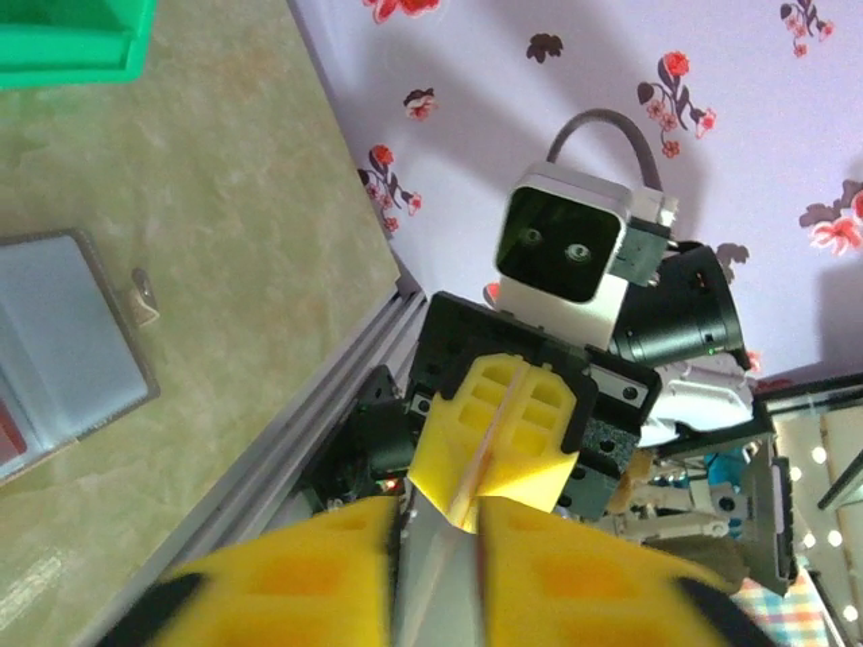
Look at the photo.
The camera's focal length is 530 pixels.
Q: How far across, left or right, is the grey card holder at (61, 357) from the jaws in centimeters?
A: 18.6 left
